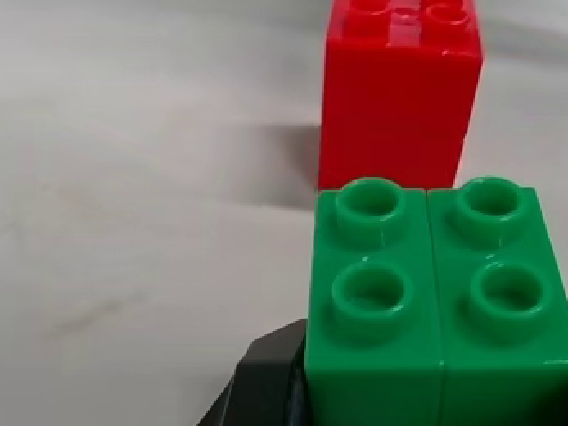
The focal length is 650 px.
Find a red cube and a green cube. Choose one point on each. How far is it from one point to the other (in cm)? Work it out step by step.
Red cube: pixel (400, 74), depth: about 12.3 cm
Green cube: pixel (432, 341), depth: about 7.5 cm
Gap across the image: about 4.8 cm
Depth gap = 12.3 - 7.5 = 4.8 cm
Straight-line distance = sqrt(gap across the image^2 + depth gap^2) = sqrt(4.8^2 + 4.8^2) = 6.8 cm
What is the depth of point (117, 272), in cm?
12.0
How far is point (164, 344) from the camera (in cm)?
10.8
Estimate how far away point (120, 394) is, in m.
0.100
